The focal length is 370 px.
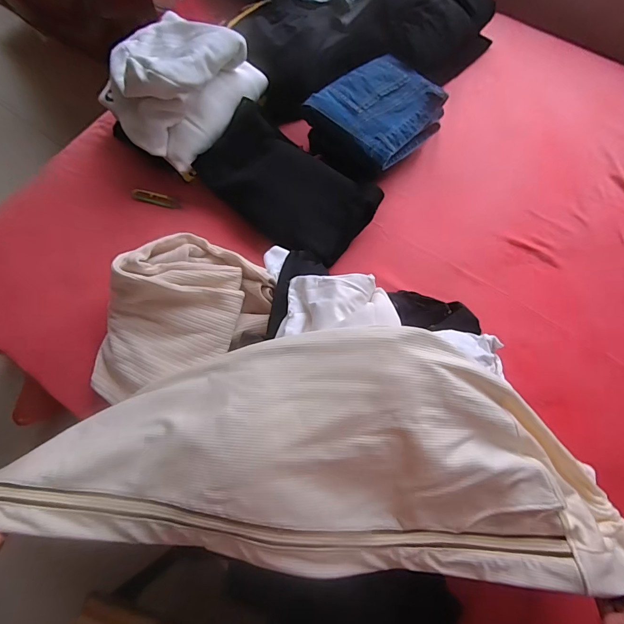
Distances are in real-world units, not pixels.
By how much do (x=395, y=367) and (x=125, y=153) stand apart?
809 millimetres

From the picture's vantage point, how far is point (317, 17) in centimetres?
81.0

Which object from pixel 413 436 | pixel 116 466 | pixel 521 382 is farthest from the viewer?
pixel 521 382

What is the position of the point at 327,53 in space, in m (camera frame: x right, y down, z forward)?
(0.035, -0.566, 0.831)

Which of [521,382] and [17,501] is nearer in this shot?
[17,501]

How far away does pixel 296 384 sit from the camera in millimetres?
484

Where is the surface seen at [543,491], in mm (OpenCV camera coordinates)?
(299, 232, 473)

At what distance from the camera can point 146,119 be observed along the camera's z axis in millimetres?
733

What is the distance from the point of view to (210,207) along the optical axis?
32.65 inches

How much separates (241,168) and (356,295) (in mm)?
427

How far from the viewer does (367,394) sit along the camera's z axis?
0.464 m

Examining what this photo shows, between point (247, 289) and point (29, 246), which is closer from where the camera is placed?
point (247, 289)

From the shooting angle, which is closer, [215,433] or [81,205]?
[215,433]

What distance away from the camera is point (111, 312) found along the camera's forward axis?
2.252ft

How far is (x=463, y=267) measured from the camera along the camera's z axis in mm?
756

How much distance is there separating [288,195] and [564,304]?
588mm

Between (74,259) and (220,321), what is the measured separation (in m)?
0.373

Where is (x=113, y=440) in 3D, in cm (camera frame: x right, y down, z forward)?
(-27.6, 17.9, 52.3)

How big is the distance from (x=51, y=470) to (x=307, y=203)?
61.6 cm

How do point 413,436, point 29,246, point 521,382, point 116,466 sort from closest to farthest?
point 413,436 < point 116,466 < point 521,382 < point 29,246

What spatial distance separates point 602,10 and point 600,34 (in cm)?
7.0

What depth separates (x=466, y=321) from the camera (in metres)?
0.564

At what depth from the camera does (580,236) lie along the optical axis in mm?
749
